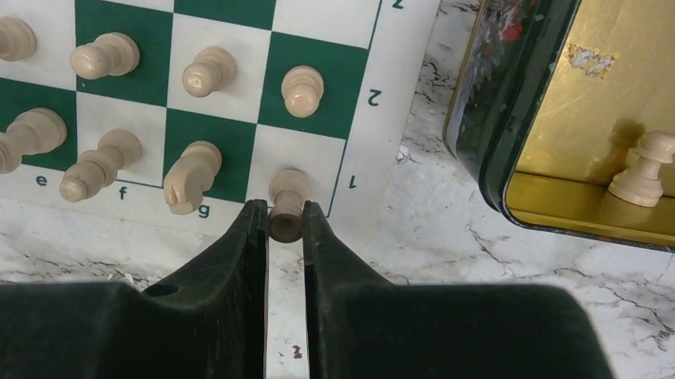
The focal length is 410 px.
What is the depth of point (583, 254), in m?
0.19
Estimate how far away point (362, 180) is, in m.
0.18
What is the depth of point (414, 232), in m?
0.19
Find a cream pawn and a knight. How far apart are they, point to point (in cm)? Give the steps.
Cream pawn: pixel (646, 170), depth ≈ 15.4 cm
Knight: pixel (187, 177), depth ≈ 14.3 cm
Difference in the image plane ≈ 17.0 cm
Depth difference = 15.4 - 14.3 = 1.1 cm
Straight-line distance = √(difference in the image plane² + depth difference²) = √(17.0² + 1.1²) = 17.0 cm
